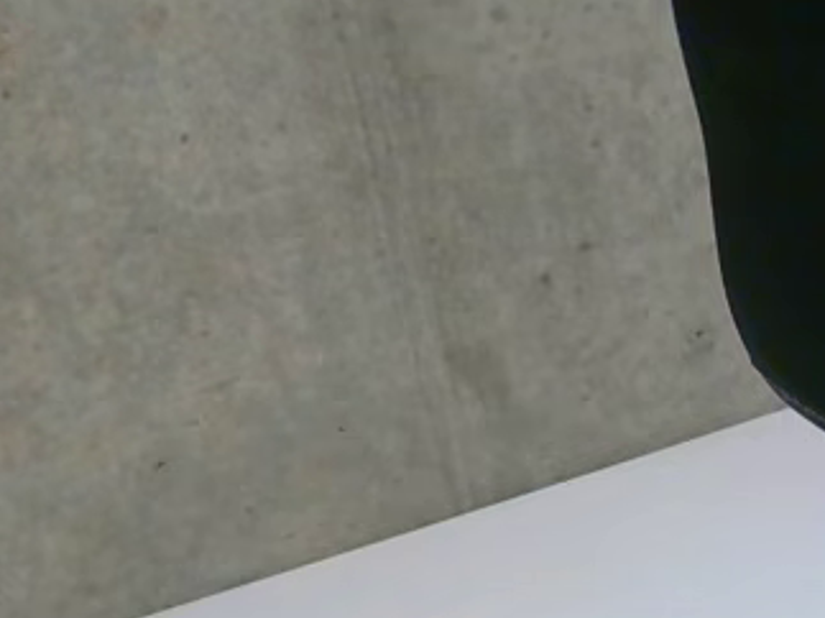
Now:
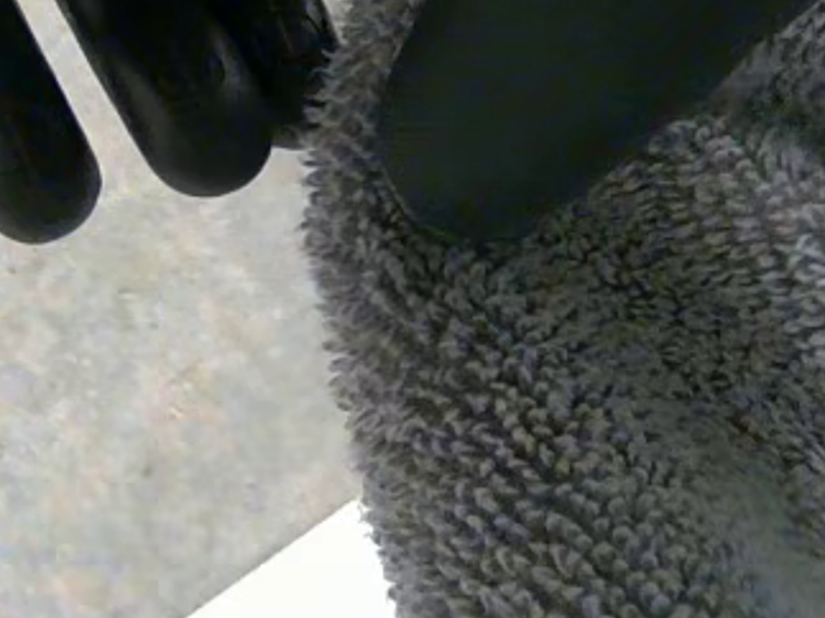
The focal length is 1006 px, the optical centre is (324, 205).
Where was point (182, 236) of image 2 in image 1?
[255, 261]
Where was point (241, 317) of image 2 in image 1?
[285, 351]
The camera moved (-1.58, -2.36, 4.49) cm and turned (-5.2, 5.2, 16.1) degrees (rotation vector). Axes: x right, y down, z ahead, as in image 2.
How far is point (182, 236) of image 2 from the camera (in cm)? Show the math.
Same point in image 1: (255, 261)
Lens distortion: small
Without the rotation = (255, 261) rotated by (5.2, -5.2, -16.1) degrees = (169, 201)
Disparity in y = 201 - 236 = -35 px
Pixels from centre = 201 - 205 = -4 px
Depth = (focal length × move down - pixels from centre × move ahead) / disparity = (1006 × (-2.36) - (-4) × 4.49) / (-35) = (-2374.16 - (-17.96)) / (-35) = -2356.2 / (-35) = 67.3 cm
